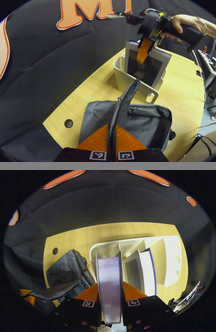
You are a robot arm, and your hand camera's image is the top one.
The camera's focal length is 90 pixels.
Question: Identify whichever of the grey schoolbag at (146, 122) and the table at (184, 79) lies farther from the camera.
Answer: table

Question: At what distance from the camera does the surface at (116, 99) appear? (in cm) Number only.
Answer: 49.4

Question: The surface at (76, 108) is how far from the camera? (in cm) Number only.
Answer: 48.0

Question: What margin of depth does the surface at (112, 48) have over the surface at (62, 89)? (in cm) Number only.
Answer: 21.8

Question: How far is the white bookshelf bin at (123, 79) from me, looking through this camera? (in cm) Number only.
Answer: 41.4

Question: Of the surface at (57, 63) and the surface at (118, 152), which has the smaller depth?
Answer: surface at (118, 152)

Question: How much is the distance from the surface at (132, 107) to the white bookshelf bin at (123, 79)? (in cm) Number only.
Answer: 15.1

Question: What's the depth of the surface at (132, 107) in this frame? (in cm) Number only.
Answer: 38.5

